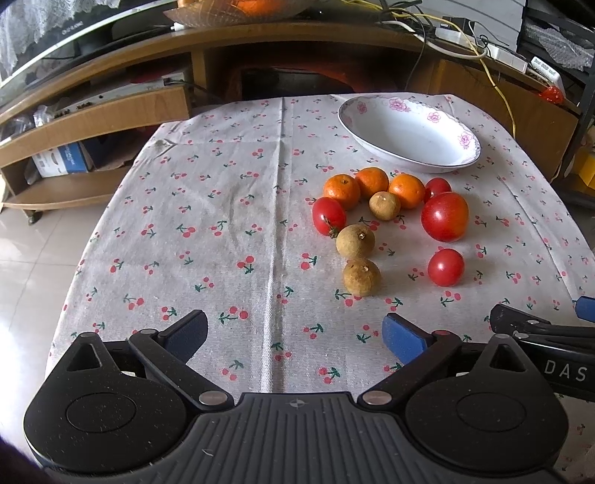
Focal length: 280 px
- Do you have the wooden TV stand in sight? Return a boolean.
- True
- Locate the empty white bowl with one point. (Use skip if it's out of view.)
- <409, 134>
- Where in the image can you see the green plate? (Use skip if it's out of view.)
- skip
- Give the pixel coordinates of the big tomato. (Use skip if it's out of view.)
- <444, 217>
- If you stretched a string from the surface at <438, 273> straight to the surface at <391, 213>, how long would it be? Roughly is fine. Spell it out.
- Seven centimetres
